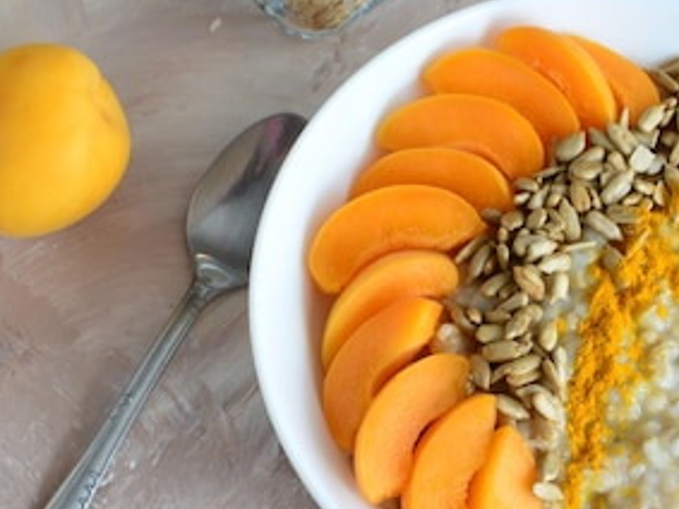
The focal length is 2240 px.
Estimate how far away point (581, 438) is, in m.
0.533
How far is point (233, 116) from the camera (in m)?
0.605
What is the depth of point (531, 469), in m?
0.532
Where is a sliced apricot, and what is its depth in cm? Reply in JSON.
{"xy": [387, 229], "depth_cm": 55.0}
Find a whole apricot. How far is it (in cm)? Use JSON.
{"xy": [34, 140], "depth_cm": 55.4}
